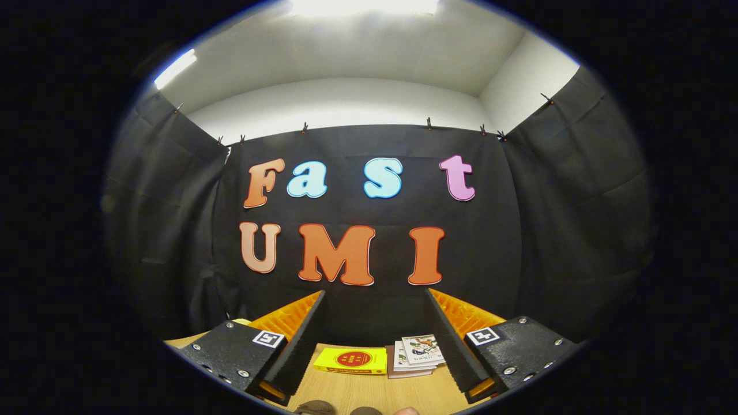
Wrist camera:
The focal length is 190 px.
[request] does the black cloth wall located at 375,314 exceed 50 centimetres in distance from the camera
(yes/no)
[reply] Yes.
[request] Camera-to-point 373,154 range (centimetres)? Just the number.
[reply] 100.2
[request] Find the depth of point 418,81. Report lengths in centimetres. Just the number.
[reply] 188.8
